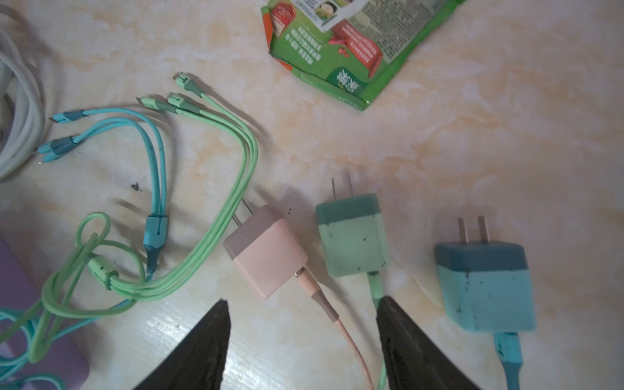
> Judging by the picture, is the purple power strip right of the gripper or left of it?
left
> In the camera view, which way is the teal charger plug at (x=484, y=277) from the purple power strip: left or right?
right
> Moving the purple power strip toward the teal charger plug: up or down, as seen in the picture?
up
